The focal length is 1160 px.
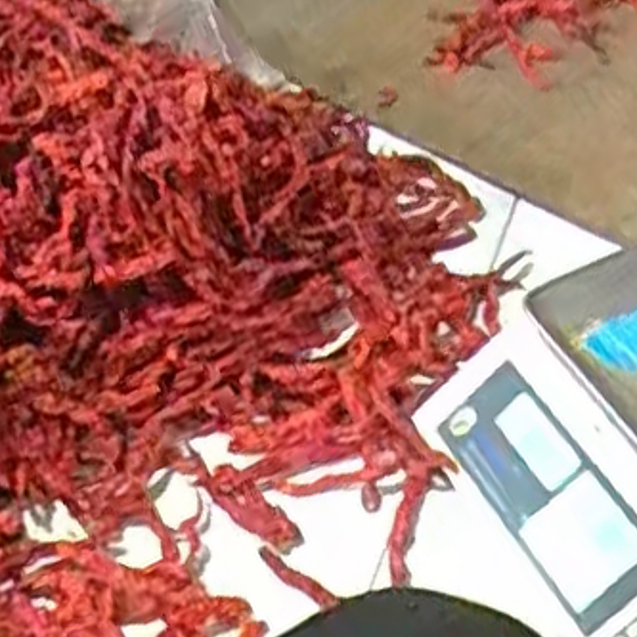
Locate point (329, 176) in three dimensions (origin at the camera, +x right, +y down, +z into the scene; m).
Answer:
(0.009, -0.119, 0.972)

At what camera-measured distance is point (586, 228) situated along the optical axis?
997 mm

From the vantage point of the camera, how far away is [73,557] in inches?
30.84

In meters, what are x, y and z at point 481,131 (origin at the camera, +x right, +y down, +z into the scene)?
(0.150, -0.174, 1.072)

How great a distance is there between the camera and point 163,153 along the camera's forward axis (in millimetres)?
880

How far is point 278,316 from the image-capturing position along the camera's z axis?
87.6cm

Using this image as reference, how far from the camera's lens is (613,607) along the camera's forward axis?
731mm

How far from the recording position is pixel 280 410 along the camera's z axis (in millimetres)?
851

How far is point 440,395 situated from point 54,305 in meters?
0.284

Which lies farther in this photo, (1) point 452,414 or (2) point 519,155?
(2) point 519,155

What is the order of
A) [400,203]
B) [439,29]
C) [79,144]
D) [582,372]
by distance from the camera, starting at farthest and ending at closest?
[439,29], [400,203], [79,144], [582,372]

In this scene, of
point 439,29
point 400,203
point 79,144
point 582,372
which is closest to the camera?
point 582,372

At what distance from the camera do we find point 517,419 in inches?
31.25

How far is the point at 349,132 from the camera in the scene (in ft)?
3.403

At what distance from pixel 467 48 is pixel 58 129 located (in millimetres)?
437

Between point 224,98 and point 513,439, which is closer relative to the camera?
point 513,439

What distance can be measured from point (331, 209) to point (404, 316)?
0.114m

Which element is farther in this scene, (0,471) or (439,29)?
(439,29)

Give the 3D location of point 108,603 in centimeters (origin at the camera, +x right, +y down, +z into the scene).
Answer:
(-13.8, 18.7, 76.3)

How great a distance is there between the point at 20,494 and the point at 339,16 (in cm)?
64.9

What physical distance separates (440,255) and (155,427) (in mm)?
284

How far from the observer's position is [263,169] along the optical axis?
0.930 metres

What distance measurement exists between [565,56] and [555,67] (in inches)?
0.80
